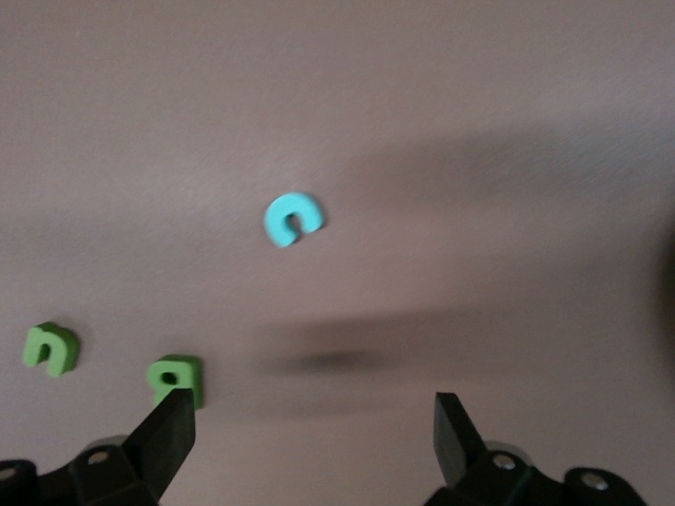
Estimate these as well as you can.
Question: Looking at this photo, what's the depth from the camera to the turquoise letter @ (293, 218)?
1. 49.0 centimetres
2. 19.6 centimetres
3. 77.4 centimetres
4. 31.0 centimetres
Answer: 2

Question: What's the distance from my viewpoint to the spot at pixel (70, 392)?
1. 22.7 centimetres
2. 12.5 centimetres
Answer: 1

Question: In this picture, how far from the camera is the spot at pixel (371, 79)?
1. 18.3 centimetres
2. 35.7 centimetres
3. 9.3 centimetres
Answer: 1

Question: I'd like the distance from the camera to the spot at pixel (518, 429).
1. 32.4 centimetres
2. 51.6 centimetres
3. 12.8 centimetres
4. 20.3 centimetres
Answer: 4

